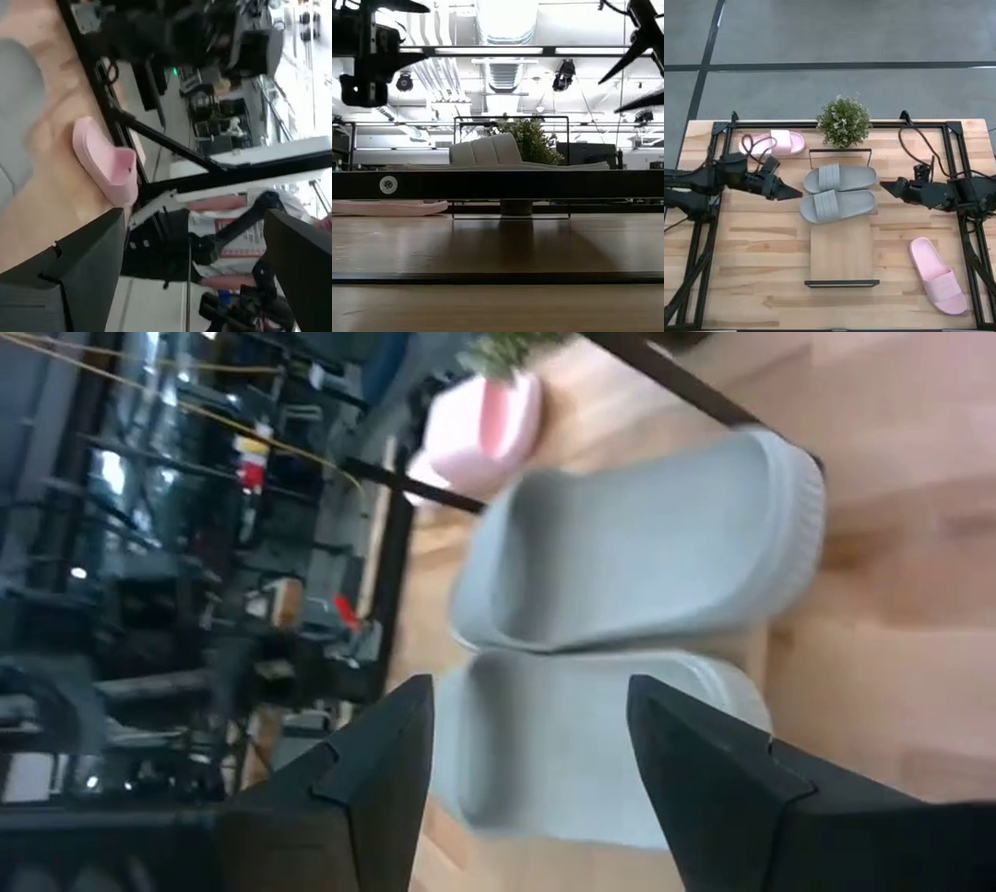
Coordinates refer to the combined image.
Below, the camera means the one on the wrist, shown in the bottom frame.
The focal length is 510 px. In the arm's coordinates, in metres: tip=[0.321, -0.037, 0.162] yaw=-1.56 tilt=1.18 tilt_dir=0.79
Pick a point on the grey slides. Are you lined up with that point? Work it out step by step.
Grey slides: pixel (654, 535)
Going straight down, the gripper lands at: (915, 739)
Error right in the picture ~ -0.045 m
Error up in the picture ~ 0.087 m
Picture right, in the arm's axes = (cos(yaw), sin(yaw)) = (cos(-1.56), sin(-1.56)) = (0.011, -1.000)
Picture up, in the arm's axes = (-sin(yaw), cos(yaw)) = (1.000, 0.011)
Move = error right * picture right + error up * picture up = -0.045 * (0.011, -1.000) + 0.087 * (1.000, 0.011) = (0.087, 0.046) m
Goal = tip + move = (0.321, -0.037) + (0.087, 0.046) = (0.408, 0.009) m
Distance to move = sqrt(0.087**2 + 0.046**2) = 0.098 m
Lined up (within 0.02 m)? 0.098 >= 0.02, so no
